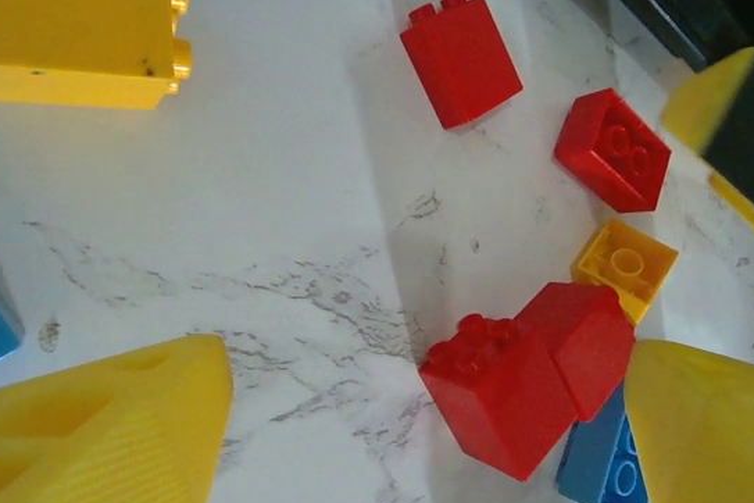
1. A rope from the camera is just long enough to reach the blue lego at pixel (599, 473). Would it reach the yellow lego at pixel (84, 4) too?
yes
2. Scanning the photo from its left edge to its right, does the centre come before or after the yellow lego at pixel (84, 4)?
after
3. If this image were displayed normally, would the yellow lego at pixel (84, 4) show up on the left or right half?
left
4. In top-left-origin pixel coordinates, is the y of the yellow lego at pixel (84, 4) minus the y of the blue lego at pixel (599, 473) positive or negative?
negative
